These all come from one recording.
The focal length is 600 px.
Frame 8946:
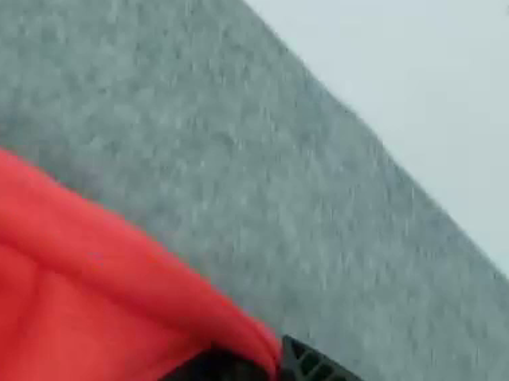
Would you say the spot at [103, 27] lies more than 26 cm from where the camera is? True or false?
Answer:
true
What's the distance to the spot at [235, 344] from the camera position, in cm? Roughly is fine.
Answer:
about 13 cm
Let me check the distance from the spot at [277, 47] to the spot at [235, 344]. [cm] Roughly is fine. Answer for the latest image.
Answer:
about 31 cm
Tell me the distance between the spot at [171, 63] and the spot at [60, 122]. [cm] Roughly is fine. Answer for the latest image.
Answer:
about 8 cm
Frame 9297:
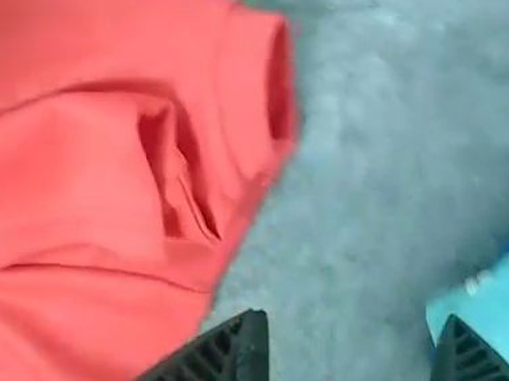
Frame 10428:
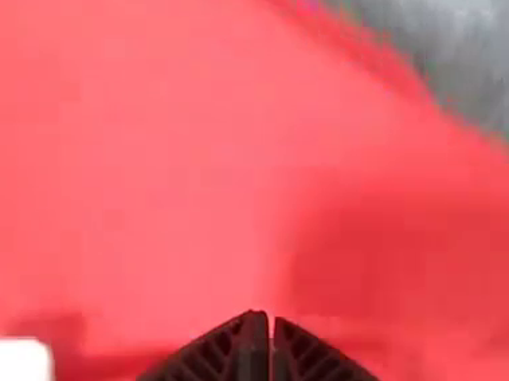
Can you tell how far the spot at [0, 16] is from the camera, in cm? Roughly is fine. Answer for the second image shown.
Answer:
about 23 cm
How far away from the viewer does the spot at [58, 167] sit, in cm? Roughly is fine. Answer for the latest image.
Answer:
about 16 cm
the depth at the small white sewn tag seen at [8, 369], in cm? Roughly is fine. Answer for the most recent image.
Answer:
about 17 cm
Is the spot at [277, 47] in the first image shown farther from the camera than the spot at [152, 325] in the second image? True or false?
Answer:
true
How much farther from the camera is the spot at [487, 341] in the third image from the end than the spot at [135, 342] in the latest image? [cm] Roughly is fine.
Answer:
26 cm
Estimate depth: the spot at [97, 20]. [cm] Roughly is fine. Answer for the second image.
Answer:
about 23 cm
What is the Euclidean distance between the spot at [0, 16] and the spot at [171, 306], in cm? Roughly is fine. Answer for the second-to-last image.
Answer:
about 13 cm
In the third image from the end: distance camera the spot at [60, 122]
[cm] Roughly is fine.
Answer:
about 31 cm
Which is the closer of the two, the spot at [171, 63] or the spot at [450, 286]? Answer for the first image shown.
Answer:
the spot at [171, 63]
